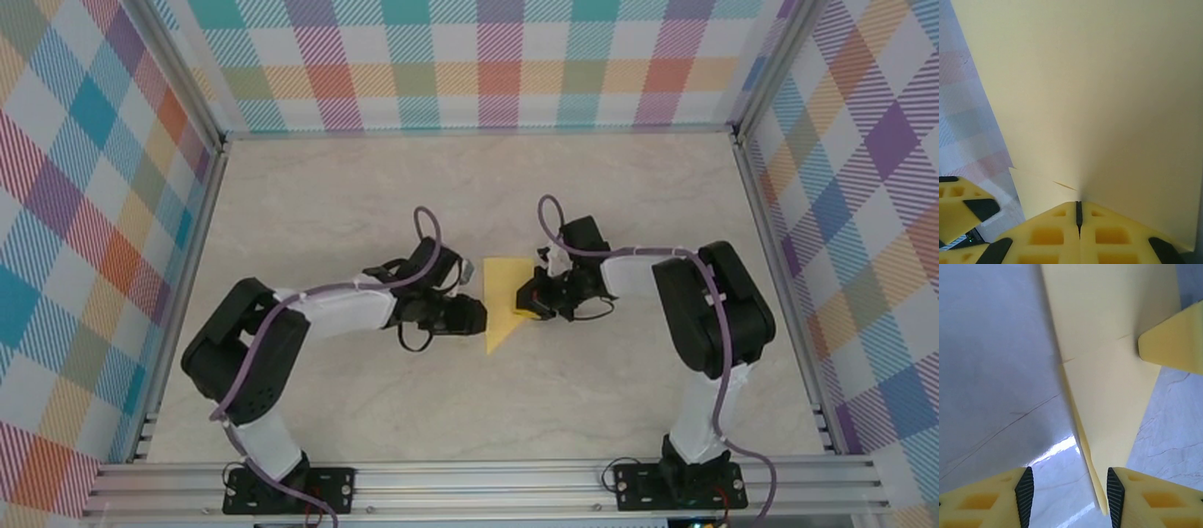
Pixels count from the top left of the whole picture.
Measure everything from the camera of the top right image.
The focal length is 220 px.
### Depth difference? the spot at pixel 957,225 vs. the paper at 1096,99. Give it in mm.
94

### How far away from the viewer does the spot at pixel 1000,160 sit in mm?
160

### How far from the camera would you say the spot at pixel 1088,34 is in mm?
59

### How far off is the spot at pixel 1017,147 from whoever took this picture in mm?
126

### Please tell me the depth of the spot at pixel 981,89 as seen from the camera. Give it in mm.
138

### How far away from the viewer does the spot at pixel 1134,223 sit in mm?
70

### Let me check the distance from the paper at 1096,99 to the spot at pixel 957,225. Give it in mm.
154

